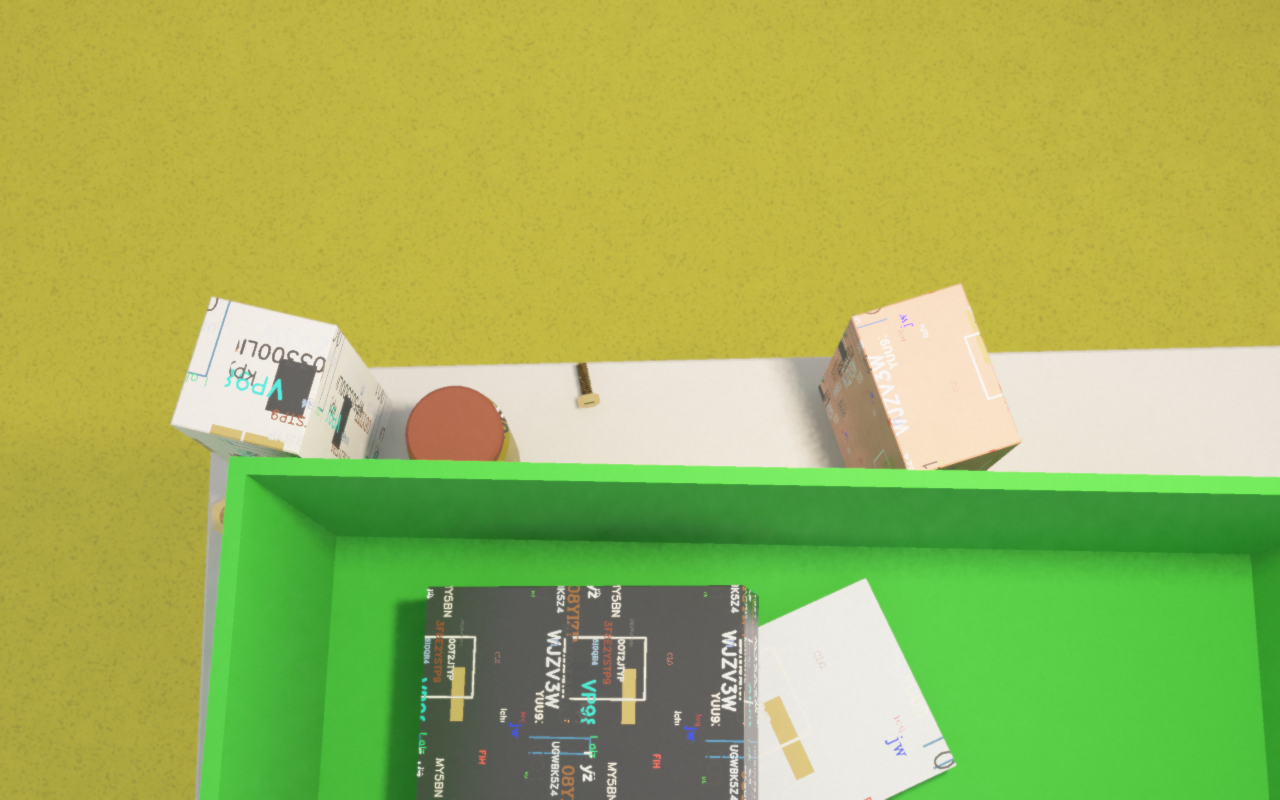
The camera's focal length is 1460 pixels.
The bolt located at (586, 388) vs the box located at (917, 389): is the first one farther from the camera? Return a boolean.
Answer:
True
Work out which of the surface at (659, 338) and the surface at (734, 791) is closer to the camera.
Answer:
The surface at (734, 791).
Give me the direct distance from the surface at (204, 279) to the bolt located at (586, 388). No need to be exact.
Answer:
Around 1.2 m.
